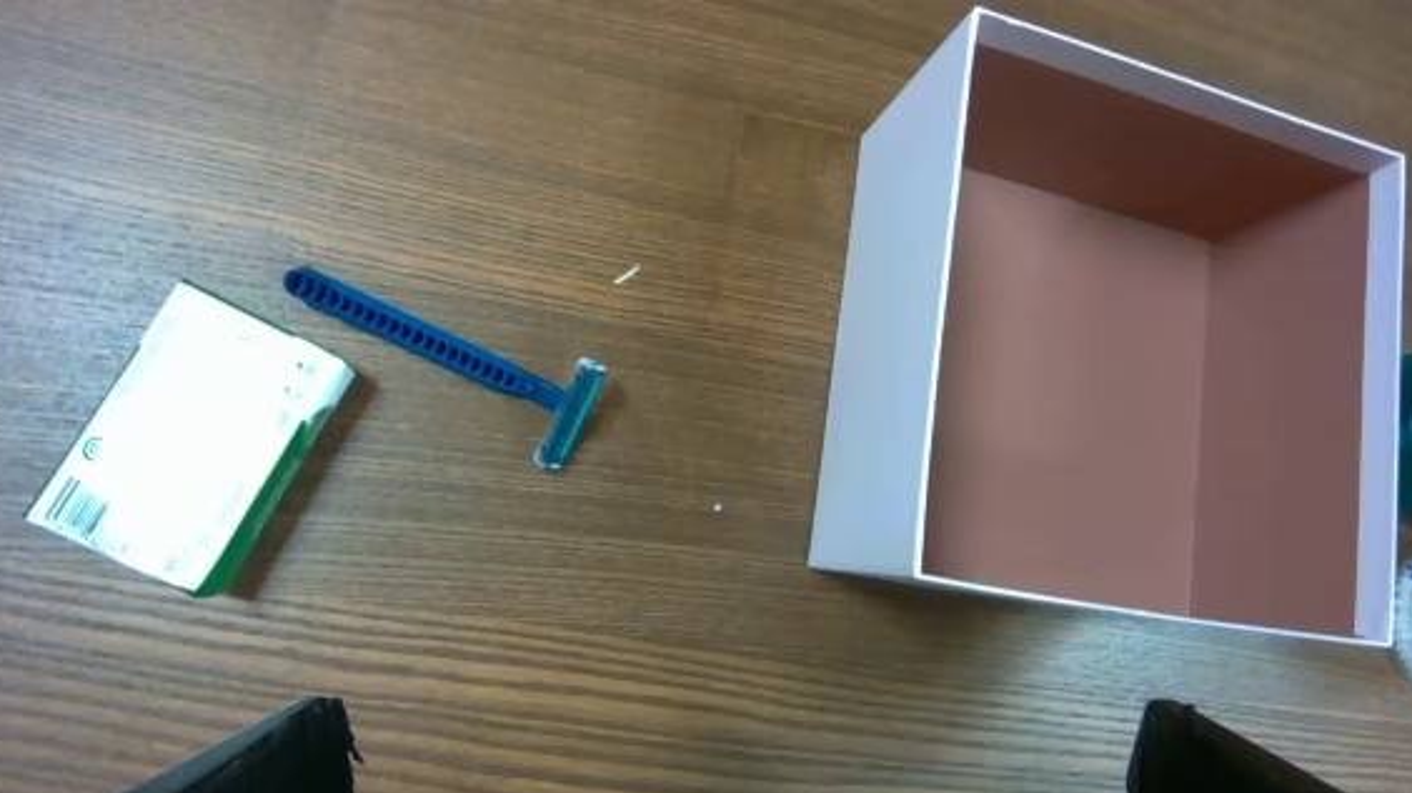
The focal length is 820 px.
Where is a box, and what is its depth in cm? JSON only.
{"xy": [1112, 409], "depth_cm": 37.1}
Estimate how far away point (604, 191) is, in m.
0.32
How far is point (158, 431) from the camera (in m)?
0.25
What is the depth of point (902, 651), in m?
0.33
